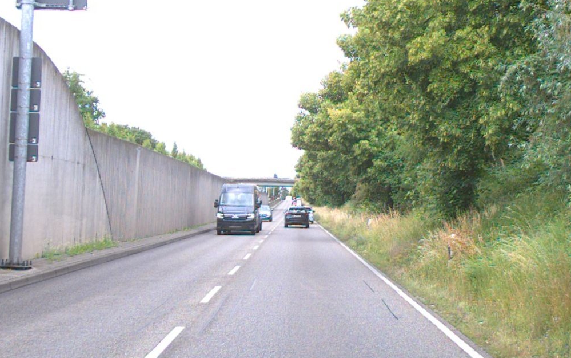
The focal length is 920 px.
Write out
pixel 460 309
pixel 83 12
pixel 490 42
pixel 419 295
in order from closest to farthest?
1. pixel 460 309
2. pixel 419 295
3. pixel 83 12
4. pixel 490 42

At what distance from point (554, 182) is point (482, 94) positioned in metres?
4.46

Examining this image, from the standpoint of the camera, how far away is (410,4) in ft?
71.0

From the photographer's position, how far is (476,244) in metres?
16.6

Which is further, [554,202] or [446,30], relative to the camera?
[446,30]

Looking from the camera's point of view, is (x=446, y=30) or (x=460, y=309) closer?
(x=460, y=309)

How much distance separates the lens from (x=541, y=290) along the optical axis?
1131cm

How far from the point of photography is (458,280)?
16438mm

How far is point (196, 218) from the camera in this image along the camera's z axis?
2085 inches

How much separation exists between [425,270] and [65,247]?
987 cm

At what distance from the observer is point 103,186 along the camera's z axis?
27.8 meters

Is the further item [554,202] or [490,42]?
[490,42]

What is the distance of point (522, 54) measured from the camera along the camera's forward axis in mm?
20989

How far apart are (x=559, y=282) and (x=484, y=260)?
398 centimetres

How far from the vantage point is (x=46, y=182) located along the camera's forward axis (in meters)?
21.8

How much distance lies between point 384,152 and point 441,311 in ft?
88.1

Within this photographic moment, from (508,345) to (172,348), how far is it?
3.71 metres

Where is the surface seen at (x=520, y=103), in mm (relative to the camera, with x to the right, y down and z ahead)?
(5392, -1651, 21045)

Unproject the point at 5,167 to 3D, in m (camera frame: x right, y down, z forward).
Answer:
(-5.64, -0.21, 18.83)

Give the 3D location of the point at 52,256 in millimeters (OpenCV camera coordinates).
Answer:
(-5344, 1704, 21387)

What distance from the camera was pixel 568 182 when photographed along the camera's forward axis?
17240mm

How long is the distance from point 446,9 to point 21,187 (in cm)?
1050

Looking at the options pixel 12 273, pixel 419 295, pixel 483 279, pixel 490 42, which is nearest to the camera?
pixel 483 279
